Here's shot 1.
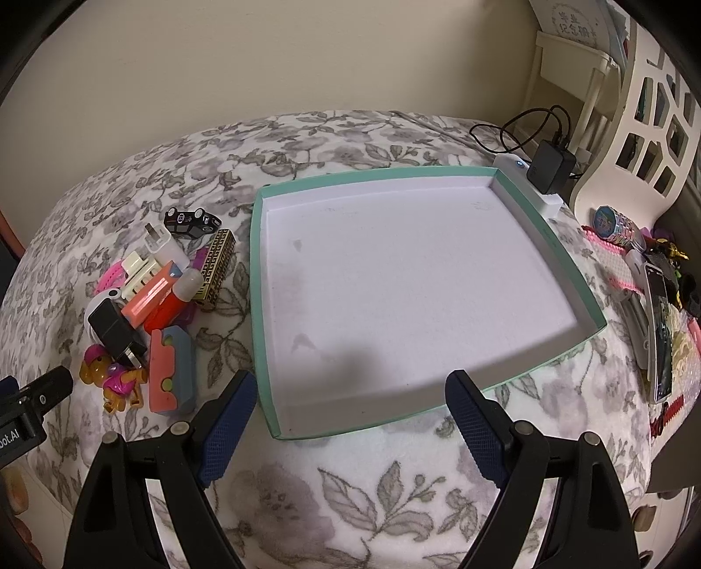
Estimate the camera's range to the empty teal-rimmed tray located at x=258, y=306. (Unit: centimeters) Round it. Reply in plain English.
Close to 19 cm.

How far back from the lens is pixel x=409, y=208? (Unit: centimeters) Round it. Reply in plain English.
The depth is 27 cm.

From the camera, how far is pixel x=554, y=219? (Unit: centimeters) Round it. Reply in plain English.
Close to 28 cm.

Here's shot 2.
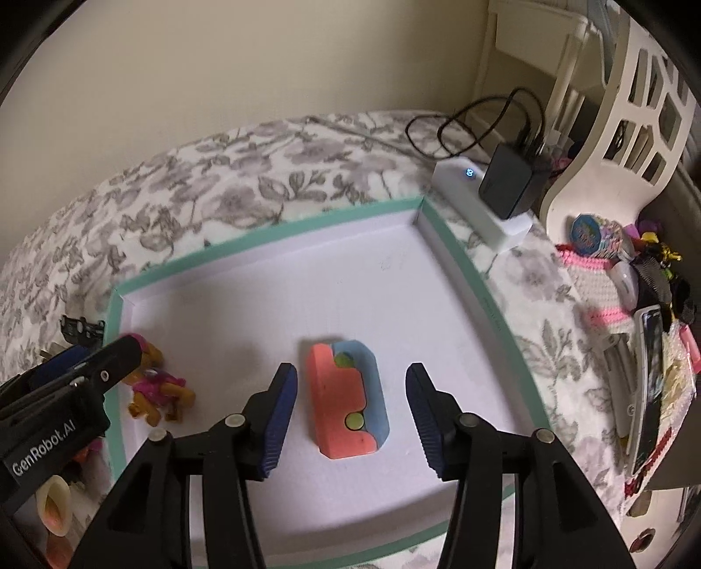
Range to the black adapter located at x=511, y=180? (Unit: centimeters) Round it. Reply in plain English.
It's roughly 18 cm from the lens.

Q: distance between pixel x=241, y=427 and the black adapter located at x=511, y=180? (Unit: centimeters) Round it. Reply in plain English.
I'd say 24 cm.

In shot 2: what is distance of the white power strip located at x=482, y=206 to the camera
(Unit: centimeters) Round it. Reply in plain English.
About 22 cm from the camera.

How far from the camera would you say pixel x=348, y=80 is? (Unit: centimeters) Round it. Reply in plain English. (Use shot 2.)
Looks like 34 cm.

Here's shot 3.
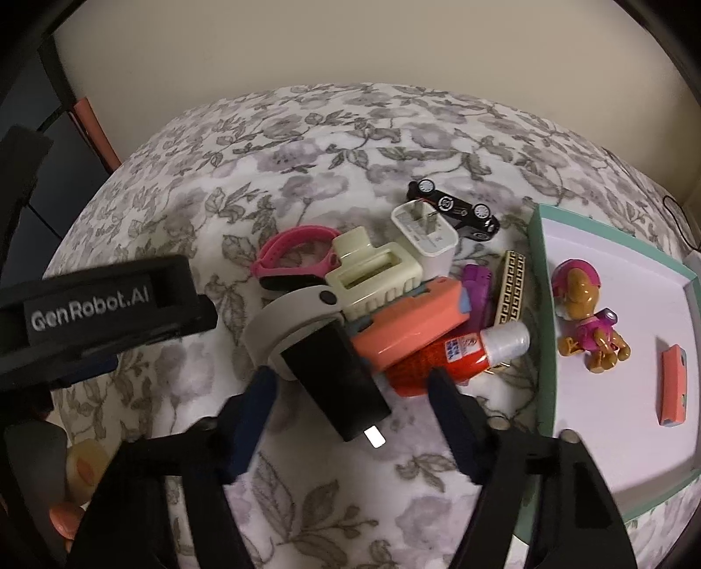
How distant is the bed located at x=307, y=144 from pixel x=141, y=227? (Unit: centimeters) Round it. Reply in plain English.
Estimated: 24 cm.

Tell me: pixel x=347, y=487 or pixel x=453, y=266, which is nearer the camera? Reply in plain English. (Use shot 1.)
pixel x=347, y=487

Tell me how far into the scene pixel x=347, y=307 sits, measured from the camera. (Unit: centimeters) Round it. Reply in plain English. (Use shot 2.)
Estimated at 20 cm.

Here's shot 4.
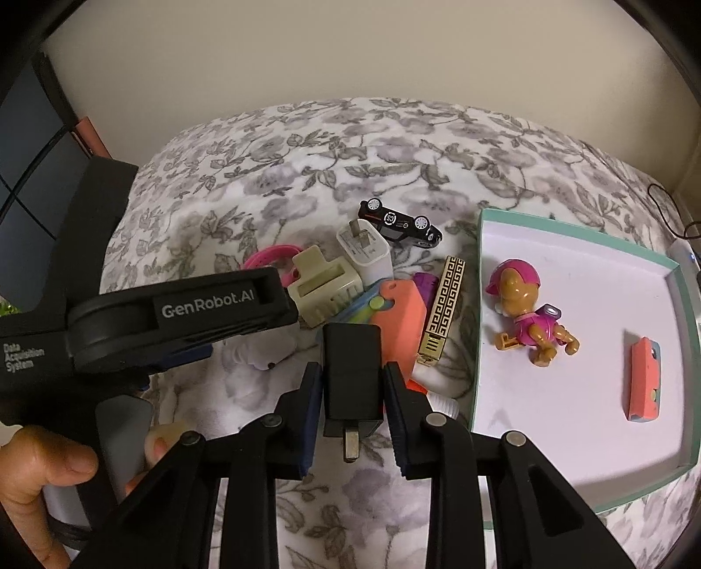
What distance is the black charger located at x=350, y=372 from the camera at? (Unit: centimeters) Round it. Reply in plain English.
Estimated at 12 cm.

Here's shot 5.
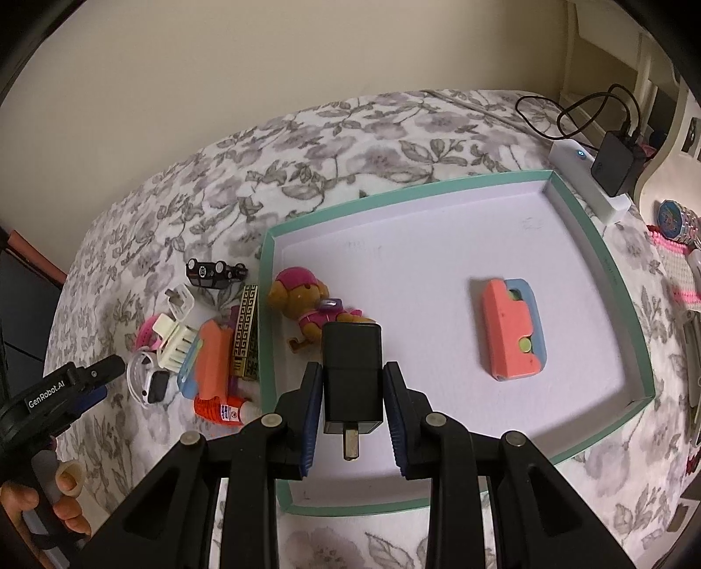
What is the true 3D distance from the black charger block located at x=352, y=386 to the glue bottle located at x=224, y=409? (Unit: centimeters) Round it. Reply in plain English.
13 cm

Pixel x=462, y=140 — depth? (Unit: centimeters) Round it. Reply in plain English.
The camera is 26 cm from pixel x=462, y=140.

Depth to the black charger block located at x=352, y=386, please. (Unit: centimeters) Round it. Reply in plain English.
Approximately 11 cm.

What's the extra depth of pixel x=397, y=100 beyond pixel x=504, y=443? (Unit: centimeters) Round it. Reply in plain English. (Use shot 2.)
Depth difference is 32 cm.

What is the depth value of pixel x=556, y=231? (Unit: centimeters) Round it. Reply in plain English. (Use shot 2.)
Somewhere near 25 cm.

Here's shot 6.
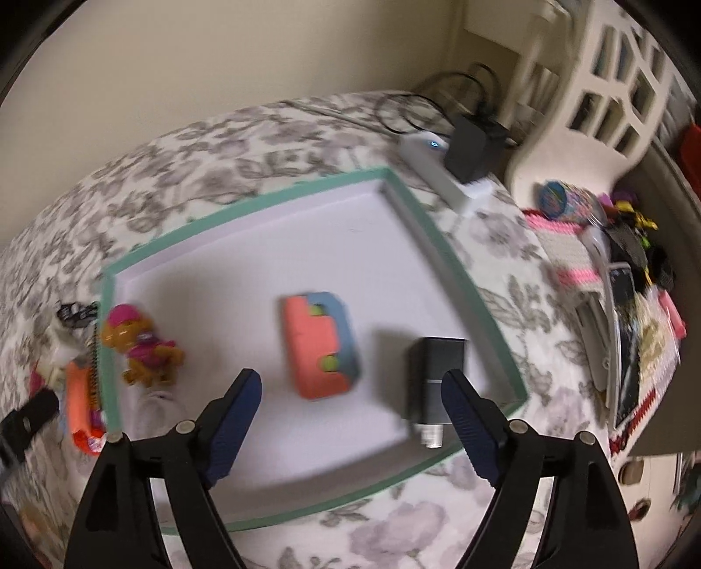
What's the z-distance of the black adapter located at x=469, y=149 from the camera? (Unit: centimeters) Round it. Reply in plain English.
That's 20 cm.

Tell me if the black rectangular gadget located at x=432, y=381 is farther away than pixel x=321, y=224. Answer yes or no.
No

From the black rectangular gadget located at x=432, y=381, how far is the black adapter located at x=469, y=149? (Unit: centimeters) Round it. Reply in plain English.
Roughly 20 cm.

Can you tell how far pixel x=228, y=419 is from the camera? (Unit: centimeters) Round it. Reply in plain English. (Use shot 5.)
Estimated at 18 cm.

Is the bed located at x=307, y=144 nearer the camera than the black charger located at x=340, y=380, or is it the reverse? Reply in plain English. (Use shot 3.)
The closer one is the black charger.

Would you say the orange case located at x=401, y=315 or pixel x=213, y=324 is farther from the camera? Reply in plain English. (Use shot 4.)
The orange case located at x=401, y=315, I'd say.

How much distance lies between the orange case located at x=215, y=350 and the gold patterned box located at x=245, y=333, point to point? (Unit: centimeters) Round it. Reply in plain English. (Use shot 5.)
Roughly 3 cm.

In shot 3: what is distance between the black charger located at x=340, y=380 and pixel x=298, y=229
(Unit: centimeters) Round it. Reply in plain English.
Roughly 13 cm in a straight line.

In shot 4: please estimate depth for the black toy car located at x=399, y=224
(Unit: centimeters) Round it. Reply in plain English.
Estimated at 21 cm.

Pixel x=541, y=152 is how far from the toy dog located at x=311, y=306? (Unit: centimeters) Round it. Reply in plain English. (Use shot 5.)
It comes to 33 cm.

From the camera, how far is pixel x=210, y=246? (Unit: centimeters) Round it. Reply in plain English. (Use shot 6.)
It's roughly 22 cm from the lens.

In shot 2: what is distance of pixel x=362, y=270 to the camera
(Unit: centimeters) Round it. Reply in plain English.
The depth is 21 cm.

